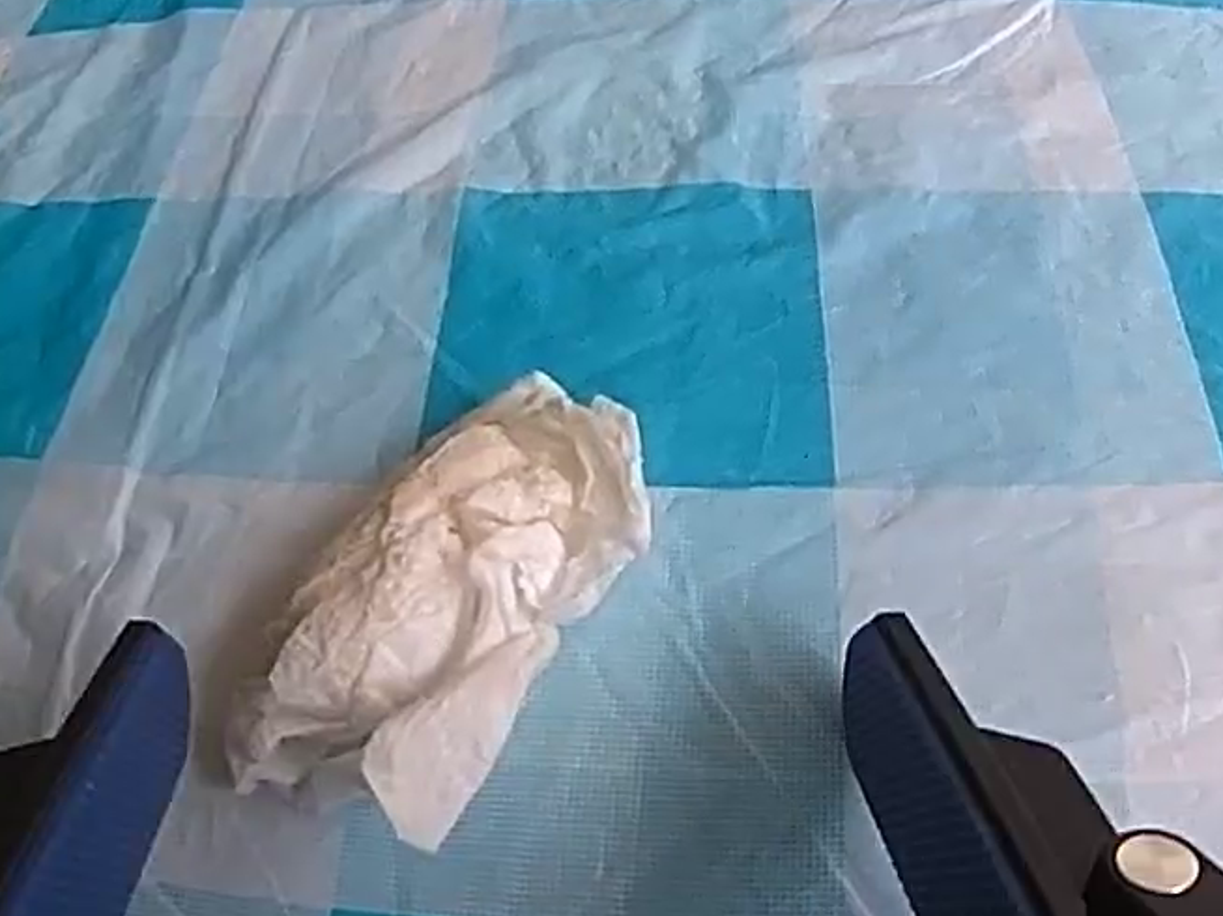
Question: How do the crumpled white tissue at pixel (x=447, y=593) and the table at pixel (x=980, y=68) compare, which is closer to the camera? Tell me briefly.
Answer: The crumpled white tissue sits closer.

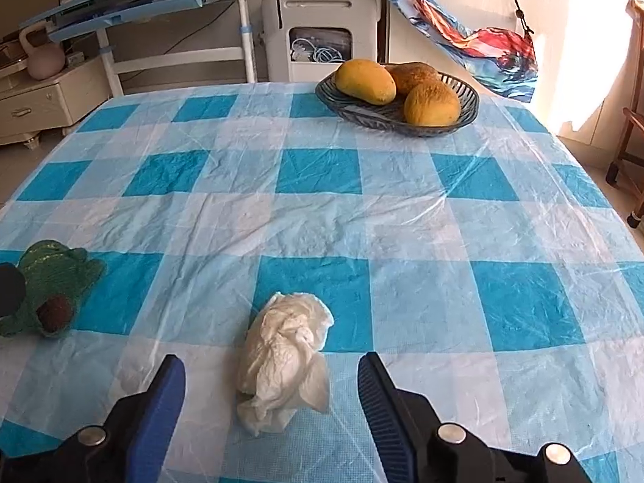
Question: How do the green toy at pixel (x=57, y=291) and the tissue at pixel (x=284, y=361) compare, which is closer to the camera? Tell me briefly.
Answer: The tissue sits closer.

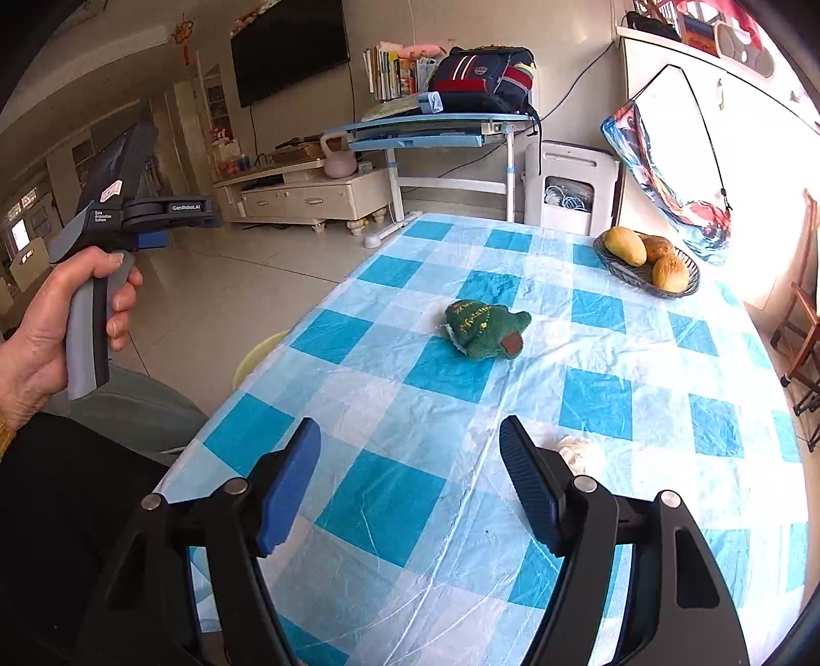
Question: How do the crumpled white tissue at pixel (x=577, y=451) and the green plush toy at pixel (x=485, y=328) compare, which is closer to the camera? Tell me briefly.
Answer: The crumpled white tissue sits closer.

